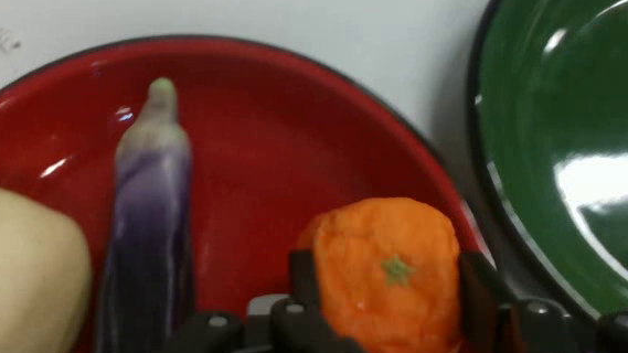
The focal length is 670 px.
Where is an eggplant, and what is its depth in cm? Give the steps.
Location: (148, 298)
Edges: (109, 247), (192, 256)
Size in the image = √((192 − 109)² + (256 − 247)²) = 83 px
Physical size ≈ 3.1 cm
Distance from the camera = focal length × physical size ÷ size in the image = 670 × 3.1 ÷ 83 = 25.0 cm
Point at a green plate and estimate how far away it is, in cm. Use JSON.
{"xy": [547, 77], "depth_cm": 28.4}
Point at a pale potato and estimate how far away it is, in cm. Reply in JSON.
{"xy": [6, 265], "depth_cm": 21.8}
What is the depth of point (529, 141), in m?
0.27
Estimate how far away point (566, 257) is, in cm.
24.8
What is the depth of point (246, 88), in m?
0.28
